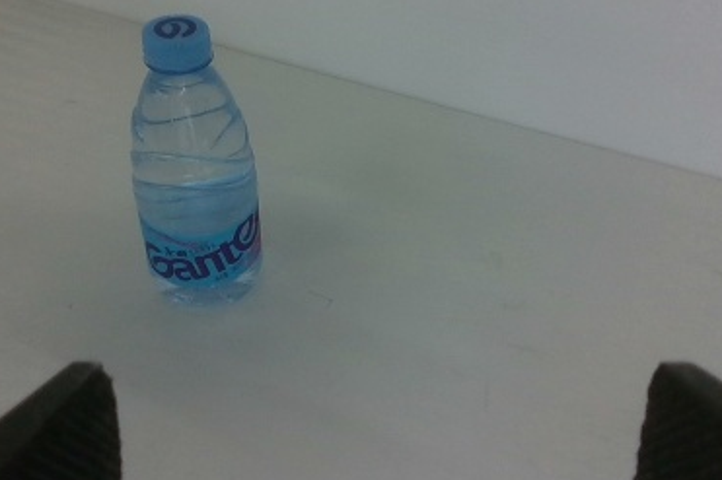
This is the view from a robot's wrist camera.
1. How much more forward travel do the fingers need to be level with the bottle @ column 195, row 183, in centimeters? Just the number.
31.3
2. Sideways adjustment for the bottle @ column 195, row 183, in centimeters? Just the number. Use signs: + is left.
7.9
